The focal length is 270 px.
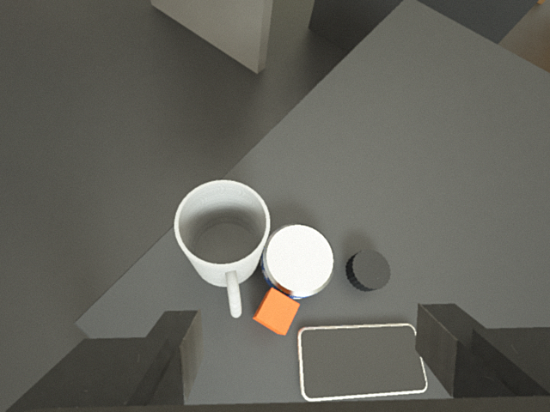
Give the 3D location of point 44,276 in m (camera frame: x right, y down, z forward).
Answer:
(-0.729, 0.224, 0.841)

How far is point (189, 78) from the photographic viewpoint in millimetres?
1264

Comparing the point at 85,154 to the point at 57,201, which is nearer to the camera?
the point at 57,201

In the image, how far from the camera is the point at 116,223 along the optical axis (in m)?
0.940

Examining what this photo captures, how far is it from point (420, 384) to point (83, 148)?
125.0cm

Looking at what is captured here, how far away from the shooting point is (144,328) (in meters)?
0.285

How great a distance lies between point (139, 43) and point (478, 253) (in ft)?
5.235

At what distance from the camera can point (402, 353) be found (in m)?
0.302

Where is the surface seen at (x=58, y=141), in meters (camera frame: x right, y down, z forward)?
(-0.843, -0.253, 1.039)

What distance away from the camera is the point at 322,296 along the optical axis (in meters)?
0.324

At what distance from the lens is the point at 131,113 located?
113.8 centimetres

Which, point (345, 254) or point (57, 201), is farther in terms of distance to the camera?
point (57, 201)

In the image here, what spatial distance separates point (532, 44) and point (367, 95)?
2273mm

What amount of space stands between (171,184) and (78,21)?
1049 millimetres

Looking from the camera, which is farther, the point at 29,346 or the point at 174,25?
the point at 174,25

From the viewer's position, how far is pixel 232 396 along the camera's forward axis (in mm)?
271

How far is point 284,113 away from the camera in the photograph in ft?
4.122
